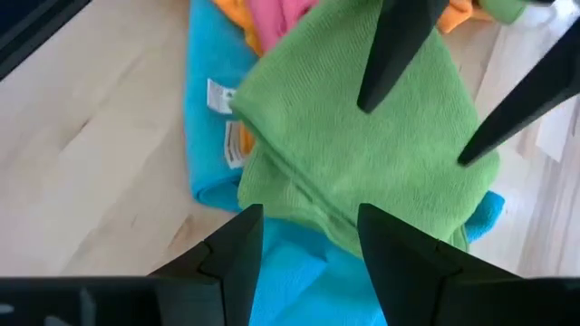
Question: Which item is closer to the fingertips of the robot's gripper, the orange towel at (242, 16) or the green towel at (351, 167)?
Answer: the green towel

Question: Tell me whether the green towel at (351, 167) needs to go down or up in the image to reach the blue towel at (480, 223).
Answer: down

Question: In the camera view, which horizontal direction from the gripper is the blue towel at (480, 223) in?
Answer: right

